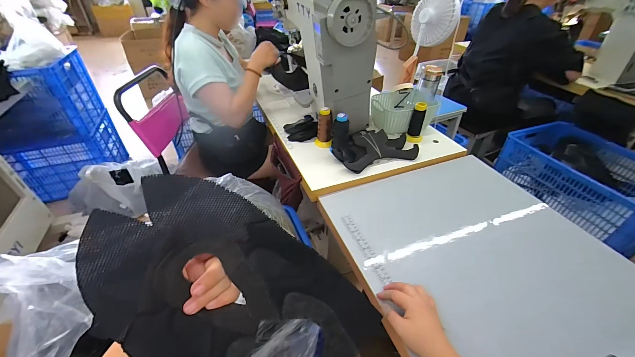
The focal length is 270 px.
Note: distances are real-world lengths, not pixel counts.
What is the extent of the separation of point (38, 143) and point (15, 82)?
0.366 meters

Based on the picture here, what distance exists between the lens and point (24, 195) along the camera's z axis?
1298 millimetres

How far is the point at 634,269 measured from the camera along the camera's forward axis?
0.547m

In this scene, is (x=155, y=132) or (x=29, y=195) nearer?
(x=155, y=132)

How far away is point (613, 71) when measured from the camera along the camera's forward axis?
47.13 inches

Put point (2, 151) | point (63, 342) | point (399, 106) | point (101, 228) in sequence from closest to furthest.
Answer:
point (101, 228) → point (63, 342) → point (399, 106) → point (2, 151)

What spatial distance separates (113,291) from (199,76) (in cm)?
79.7

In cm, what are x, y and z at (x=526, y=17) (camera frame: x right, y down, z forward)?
(97.9, -75.3, 126.9)

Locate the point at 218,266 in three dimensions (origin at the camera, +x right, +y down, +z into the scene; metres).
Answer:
(-0.104, 0.092, 0.283)

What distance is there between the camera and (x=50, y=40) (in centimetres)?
154.3

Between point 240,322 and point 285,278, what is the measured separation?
0.228 feet

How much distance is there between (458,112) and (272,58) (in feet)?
2.616

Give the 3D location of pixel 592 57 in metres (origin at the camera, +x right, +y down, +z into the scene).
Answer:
(1.384, -0.611, 1.364)

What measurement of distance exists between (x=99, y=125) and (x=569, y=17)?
9.154 feet

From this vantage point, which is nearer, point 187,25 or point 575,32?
point 187,25

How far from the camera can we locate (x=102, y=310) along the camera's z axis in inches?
9.27

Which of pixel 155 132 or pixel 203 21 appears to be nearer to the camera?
pixel 203 21

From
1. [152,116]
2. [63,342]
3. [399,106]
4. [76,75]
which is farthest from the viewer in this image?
[76,75]

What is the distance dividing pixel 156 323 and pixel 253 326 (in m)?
0.100

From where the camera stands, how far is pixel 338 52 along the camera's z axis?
68.5cm

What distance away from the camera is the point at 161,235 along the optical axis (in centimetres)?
25.1

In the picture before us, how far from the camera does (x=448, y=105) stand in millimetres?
1168

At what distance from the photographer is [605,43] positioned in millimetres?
1297
